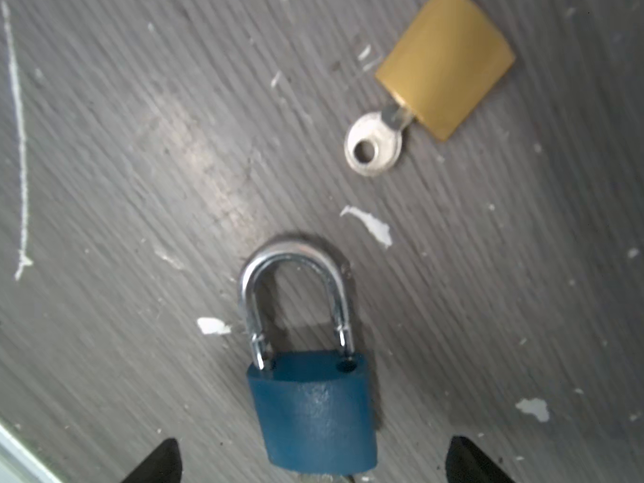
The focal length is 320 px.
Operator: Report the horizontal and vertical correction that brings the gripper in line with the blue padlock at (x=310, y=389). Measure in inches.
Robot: 0.0 inches to the left, then 0.7 inches up
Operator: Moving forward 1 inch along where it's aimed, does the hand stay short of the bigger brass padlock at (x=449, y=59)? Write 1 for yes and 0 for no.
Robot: 0
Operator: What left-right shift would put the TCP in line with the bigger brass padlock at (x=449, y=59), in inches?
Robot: 1.1 inches to the right
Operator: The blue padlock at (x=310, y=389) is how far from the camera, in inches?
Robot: about 3.6 inches
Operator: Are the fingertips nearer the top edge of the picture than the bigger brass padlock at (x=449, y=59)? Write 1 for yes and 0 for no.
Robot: 0
